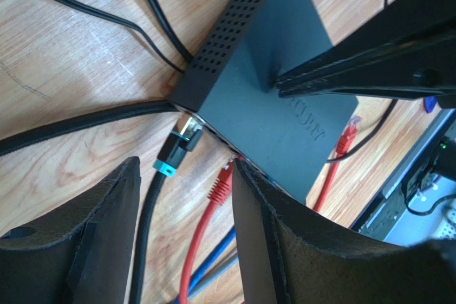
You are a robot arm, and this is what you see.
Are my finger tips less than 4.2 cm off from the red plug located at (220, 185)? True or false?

false

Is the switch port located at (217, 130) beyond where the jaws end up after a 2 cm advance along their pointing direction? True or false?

true

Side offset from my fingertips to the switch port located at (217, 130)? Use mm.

Best guess: 17 mm right.

